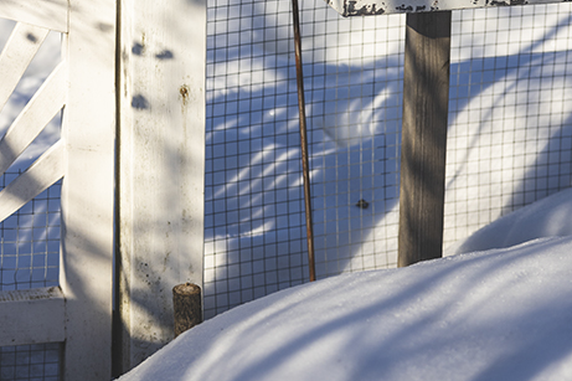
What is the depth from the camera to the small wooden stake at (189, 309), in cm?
276.2
